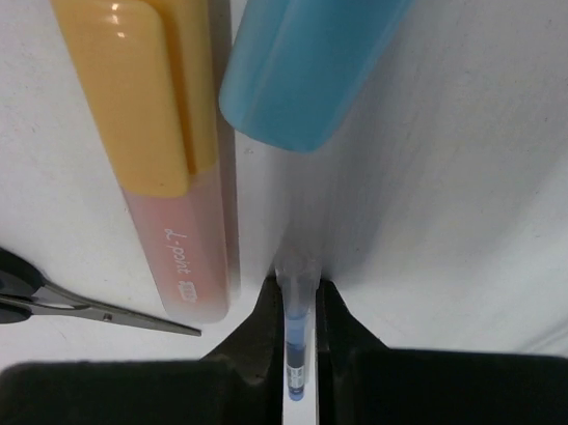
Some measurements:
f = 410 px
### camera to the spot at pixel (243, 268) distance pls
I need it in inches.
Relative to the camera, the spot at pixel (243, 268) sits at a depth of 5.4 in.

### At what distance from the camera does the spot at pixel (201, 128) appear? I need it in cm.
From the viewpoint of this photo, the spot at pixel (201, 128) is 7.9 cm away.

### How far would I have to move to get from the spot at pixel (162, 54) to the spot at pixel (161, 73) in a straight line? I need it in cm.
Between the spot at pixel (162, 54) and the spot at pixel (161, 73), the distance is 0.3 cm.

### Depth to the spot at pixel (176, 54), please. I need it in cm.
Measured from the camera, the spot at pixel (176, 54) is 6.6 cm away.

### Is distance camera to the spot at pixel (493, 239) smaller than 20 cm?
Yes

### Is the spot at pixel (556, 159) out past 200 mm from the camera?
No

